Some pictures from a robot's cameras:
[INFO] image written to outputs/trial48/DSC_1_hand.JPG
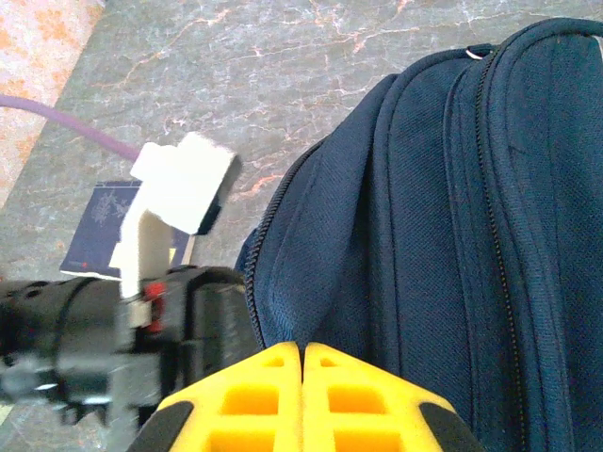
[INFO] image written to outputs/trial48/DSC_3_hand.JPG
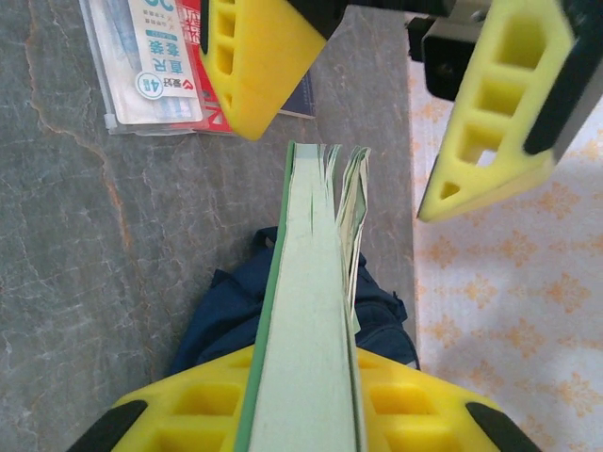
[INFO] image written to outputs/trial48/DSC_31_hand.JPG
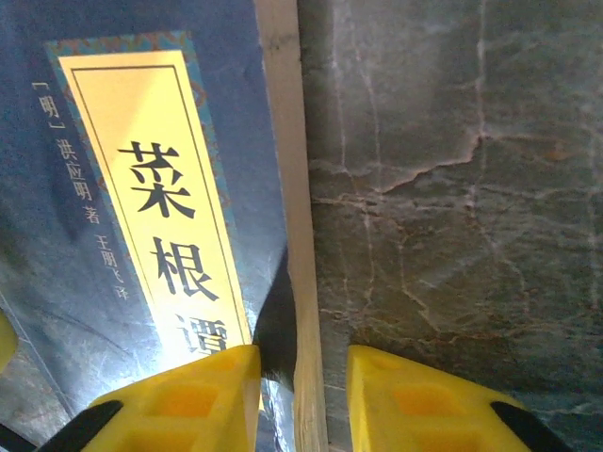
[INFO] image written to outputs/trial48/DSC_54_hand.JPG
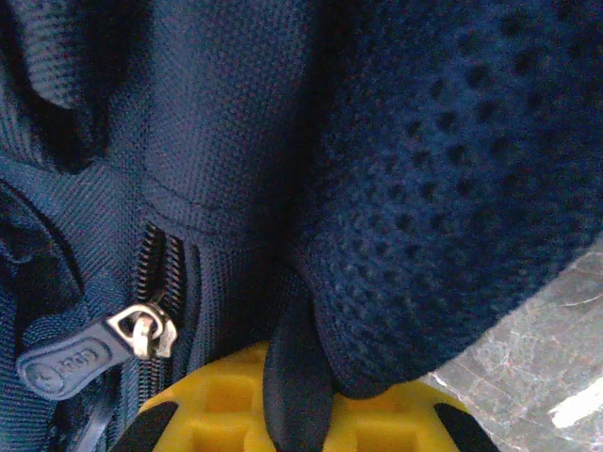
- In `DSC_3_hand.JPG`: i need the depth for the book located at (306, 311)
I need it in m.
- approx. 0.069 metres
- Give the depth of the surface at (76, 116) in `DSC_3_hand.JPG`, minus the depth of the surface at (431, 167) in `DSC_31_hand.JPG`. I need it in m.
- 0.213 metres
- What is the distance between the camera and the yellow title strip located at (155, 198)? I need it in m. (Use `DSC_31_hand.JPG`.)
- approx. 0.079 metres
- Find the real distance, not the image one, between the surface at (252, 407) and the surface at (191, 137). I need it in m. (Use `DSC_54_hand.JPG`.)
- approx. 0.047 metres
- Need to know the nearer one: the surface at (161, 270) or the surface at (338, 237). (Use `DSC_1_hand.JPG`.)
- the surface at (338, 237)
